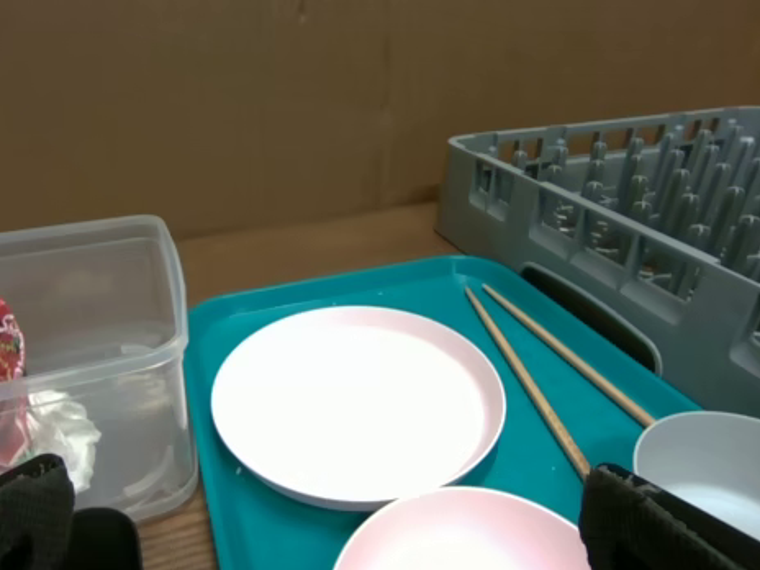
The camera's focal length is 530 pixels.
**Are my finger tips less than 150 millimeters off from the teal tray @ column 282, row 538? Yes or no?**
no

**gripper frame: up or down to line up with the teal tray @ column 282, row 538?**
down

